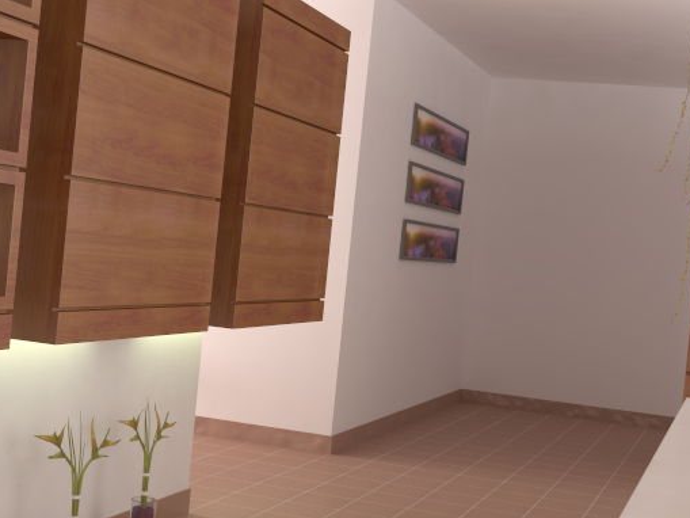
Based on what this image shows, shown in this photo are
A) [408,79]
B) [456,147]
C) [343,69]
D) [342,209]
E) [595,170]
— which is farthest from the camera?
[595,170]

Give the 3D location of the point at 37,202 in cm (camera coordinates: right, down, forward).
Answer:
(-79, -14, 312)

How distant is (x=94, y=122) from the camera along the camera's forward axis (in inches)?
125

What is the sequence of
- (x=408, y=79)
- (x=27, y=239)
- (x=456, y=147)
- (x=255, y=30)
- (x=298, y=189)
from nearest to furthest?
(x=27, y=239) → (x=255, y=30) → (x=298, y=189) → (x=408, y=79) → (x=456, y=147)

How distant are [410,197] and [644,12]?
181 cm

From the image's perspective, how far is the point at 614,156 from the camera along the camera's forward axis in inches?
350

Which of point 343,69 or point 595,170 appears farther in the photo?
point 595,170

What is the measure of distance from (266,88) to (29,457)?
4.83 feet

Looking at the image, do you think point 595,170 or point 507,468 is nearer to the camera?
point 507,468

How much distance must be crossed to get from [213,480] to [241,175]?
185cm

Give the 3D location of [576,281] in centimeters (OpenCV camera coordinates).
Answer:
(174, 17, 896)

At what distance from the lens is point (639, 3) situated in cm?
613

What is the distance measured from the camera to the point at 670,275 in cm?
874

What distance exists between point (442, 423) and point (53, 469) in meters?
4.42

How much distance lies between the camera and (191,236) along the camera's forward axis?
3766 millimetres

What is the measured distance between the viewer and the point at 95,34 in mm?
3131

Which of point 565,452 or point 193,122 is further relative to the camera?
point 565,452

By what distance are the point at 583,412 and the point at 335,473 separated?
355 centimetres

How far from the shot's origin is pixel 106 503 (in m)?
4.18

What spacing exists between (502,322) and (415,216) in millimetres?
1931

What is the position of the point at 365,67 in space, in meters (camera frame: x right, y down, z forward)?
(0.11, -1.01, 6.37)

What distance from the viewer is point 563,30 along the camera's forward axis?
278 inches

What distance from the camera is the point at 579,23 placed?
680cm
